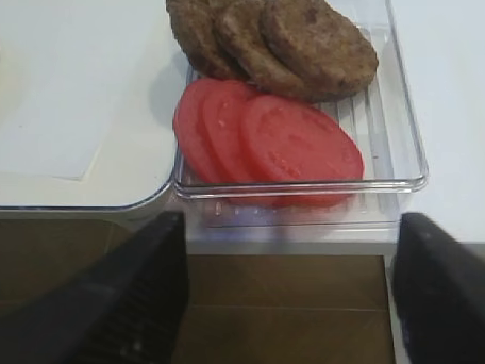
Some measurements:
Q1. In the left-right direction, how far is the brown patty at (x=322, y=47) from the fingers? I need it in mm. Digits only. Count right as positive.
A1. +21

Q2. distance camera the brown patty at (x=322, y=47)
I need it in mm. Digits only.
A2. 335

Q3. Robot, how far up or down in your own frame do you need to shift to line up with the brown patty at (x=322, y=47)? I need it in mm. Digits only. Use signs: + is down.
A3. -3

